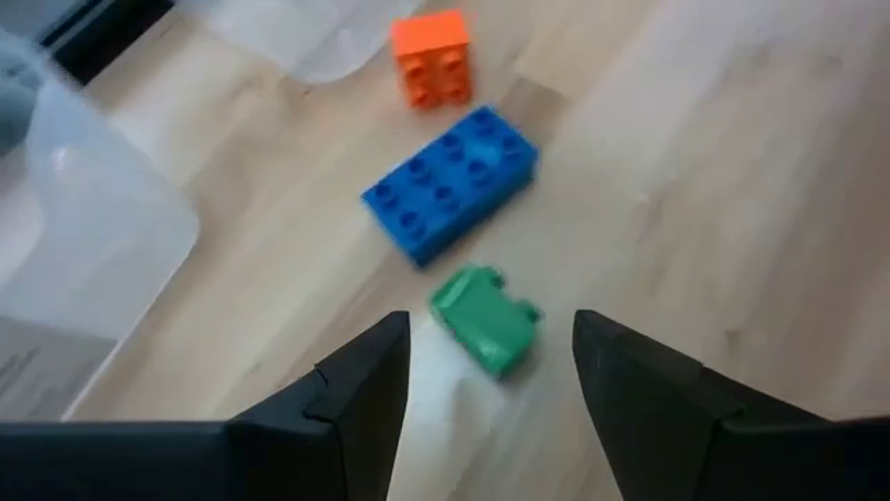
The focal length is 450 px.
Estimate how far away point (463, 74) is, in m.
0.195
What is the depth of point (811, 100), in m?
0.192
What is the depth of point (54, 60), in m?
0.225
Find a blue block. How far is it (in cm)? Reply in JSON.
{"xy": [452, 181], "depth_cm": 17.3}
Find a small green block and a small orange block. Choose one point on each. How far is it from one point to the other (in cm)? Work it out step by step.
Small green block: pixel (484, 323), depth ≈ 14.1 cm
Small orange block: pixel (433, 56), depth ≈ 18.5 cm
Offset across the image ≈ 10.5 cm
Depth offset = 18.5 − 14.1 = 4.4 cm
Straight-line distance = √(offset across the image² + depth offset²) = √(10.5² + 4.4²) = 11.4 cm
